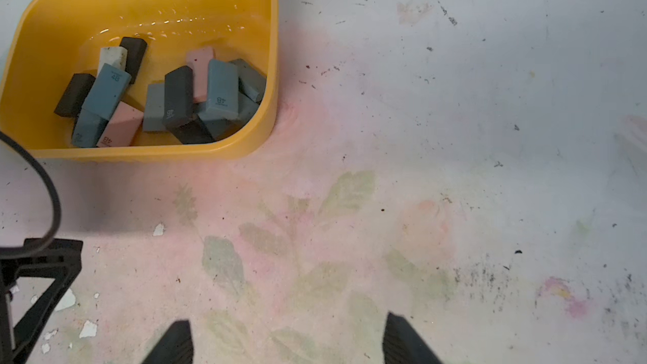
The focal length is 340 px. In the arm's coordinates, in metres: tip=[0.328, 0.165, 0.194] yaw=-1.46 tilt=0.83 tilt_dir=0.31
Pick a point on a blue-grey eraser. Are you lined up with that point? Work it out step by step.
Blue-grey eraser: at (113, 79)
Where the gripper would land if it went straight down: (330, 291)
Gap right in the picture ≈ -0.191 m
Gap up in the picture ≈ 0.168 m
Picture right, in the arm's axes = (cos(yaw), sin(yaw)) = (cos(-1.46), sin(-1.46)) = (0.111, -0.994)
Picture up, in the arm's axes = (-sin(yaw), cos(yaw)) = (0.994, 0.111)
Move = gap right × picture right + gap up × picture up = -0.191 × (0.111, -0.994) + 0.168 × (0.994, 0.111) = (0.146, 0.209) m
Goal = tip + move = (0.328, 0.165) + (0.146, 0.209) = (0.474, 0.374) m
Length of the move = √(0.146² + 0.209²) = 0.255 m
Lined up (within 0.02 m)? 0.255 ≥ 0.02, so no
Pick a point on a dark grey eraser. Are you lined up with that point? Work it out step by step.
Dark grey eraser: at (252, 79)
Where the gripper would land if it went straight down: (330, 291)
Gap right in the picture ≈ -0.060 m
Gap up in the picture ≈ 0.163 m
Picture right, in the arm's axes = (cos(yaw), sin(yaw)) = (cos(-1.46), sin(-1.46)) = (0.111, -0.994)
Picture up, in the arm's axes = (-sin(yaw), cos(yaw)) = (0.994, 0.111)
Move = gap right × picture right + gap up × picture up = -0.060 × (0.111, -0.994) + 0.163 × (0.994, 0.111) = (0.155, 0.078) m
Goal = tip + move = (0.328, 0.165) + (0.155, 0.078) = (0.483, 0.243) m
Length of the move = √(0.155² + 0.078²) = 0.174 m
Lined up (within 0.02 m)? 0.174 ≥ 0.02, so no
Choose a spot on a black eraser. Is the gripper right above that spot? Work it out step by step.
Black eraser: at (68, 107)
Where the gripper would land if it went straight down: (330, 291)
Gap right in the picture ≈ -0.247 m
Gap up in the picture ≈ 0.152 m
Picture right, in the arm's axes = (cos(yaw), sin(yaw)) = (cos(-1.46), sin(-1.46)) = (0.111, -0.994)
Picture up, in the arm's axes = (-sin(yaw), cos(yaw)) = (0.994, 0.111)
Move = gap right × picture right + gap up × picture up = -0.247 × (0.111, -0.994) + 0.152 × (0.994, 0.111) = (0.124, 0.262) m
Goal = tip + move = (0.328, 0.165) + (0.124, 0.262) = (0.452, 0.427) m
Length of the move = √(0.124² + 0.262²) = 0.290 m
Lined up (within 0.02 m)? 0.290 ≥ 0.02, so no
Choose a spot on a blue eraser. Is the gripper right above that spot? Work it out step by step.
Blue eraser: at (221, 71)
Where the gripper would land if it went straight down: (330, 291)
Gap right in the picture ≈ -0.079 m
Gap up in the picture ≈ 0.160 m
Picture right, in the arm's axes = (cos(yaw), sin(yaw)) = (cos(-1.46), sin(-1.46)) = (0.111, -0.994)
Picture up, in the arm's axes = (-sin(yaw), cos(yaw)) = (0.994, 0.111)
Move = gap right × picture right + gap up × picture up = -0.079 × (0.111, -0.994) + 0.160 × (0.994, 0.111) = (0.150, 0.096) m
Goal = tip + move = (0.328, 0.165) + (0.150, 0.096) = (0.478, 0.261) m
Length of the move = √(0.150² + 0.096²) = 0.178 m
Lined up (within 0.02 m)? 0.178 ≥ 0.02, so no
